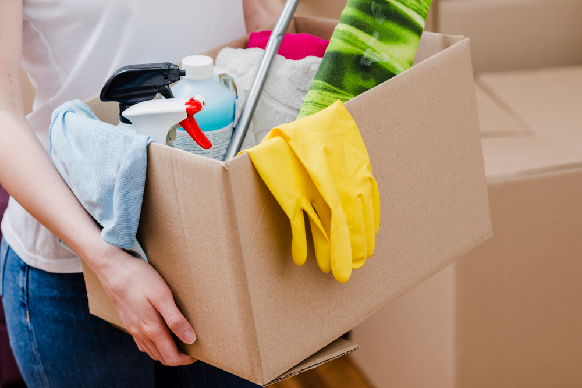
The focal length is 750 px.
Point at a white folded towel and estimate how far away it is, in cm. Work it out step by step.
Location: (274, 88)
Edges: (229, 47), (294, 119)
Size in pixels = √((294 - 229)² + (119 - 47)²) = 97 px
Physical size ≈ 15.1 cm
Distance = focal length · physical size / size in pixels = 750 · 15.1 / 97 = 116.8 cm
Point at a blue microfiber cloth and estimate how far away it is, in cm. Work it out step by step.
Location: (101, 170)
Edges: (67, 102), (146, 260)
Size in pixels = √((146 - 67)² + (260 - 102)²) = 177 px
Physical size ≈ 22.8 cm
Distance = focal length · physical size / size in pixels = 750 · 22.8 / 177 = 96.6 cm
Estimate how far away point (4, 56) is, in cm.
105.3
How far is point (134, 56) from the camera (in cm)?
119.9
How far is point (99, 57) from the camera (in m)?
1.19
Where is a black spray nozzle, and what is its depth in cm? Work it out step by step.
Location: (140, 84)
Edges: (99, 98), (184, 70)
Size in pixels = √((184 - 99)² + (98 - 70)²) = 89 px
Physical size ≈ 12.0 cm
Distance = focal length · physical size / size in pixels = 750 · 12.0 / 89 = 101.1 cm
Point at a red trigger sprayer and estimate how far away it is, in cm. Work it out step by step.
Location: (167, 118)
Edges: (121, 113), (195, 120)
Size in pixels = √((195 - 121)² + (120 - 113)²) = 74 px
Physical size ≈ 9.7 cm
Distance = focal length · physical size / size in pixels = 750 · 9.7 / 74 = 98.3 cm
